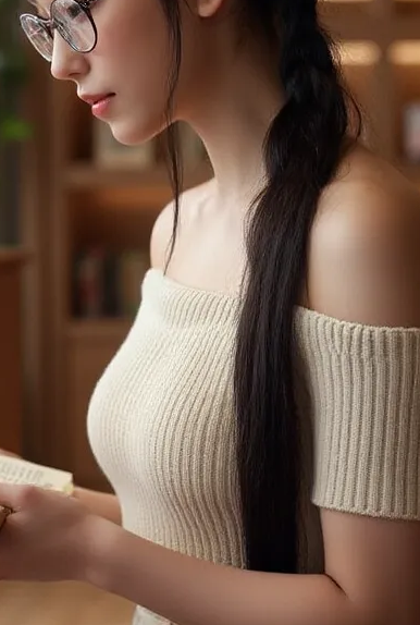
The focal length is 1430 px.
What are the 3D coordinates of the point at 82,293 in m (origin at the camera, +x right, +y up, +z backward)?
(-0.43, 0.06, -4.77)

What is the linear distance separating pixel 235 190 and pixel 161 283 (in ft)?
0.46

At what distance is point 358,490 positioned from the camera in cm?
121

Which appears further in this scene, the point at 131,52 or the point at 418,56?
the point at 418,56

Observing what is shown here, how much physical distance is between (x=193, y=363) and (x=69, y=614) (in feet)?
8.11

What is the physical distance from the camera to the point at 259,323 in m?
1.27

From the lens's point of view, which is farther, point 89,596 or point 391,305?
point 89,596

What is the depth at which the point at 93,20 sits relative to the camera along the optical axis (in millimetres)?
1328

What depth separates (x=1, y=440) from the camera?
2.71 m

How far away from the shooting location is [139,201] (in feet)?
16.4

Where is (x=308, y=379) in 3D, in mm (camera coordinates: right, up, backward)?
(87, -59, -1279)

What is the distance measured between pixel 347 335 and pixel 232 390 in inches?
5.5

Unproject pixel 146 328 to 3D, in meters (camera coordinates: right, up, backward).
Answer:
(-0.07, -0.02, -1.50)

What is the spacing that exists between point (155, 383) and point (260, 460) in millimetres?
163

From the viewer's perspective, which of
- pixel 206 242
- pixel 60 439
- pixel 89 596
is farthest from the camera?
pixel 60 439

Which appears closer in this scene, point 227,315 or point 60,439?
point 227,315

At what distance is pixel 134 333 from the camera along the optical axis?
5.06ft

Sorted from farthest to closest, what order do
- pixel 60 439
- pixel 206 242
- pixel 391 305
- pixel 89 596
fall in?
pixel 60 439 → pixel 89 596 → pixel 206 242 → pixel 391 305

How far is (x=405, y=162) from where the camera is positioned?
4.68 meters

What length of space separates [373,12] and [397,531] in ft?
11.8

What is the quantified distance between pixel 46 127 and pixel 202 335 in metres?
3.36

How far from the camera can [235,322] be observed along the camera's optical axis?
1.35 metres

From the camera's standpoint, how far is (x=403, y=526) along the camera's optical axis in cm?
121
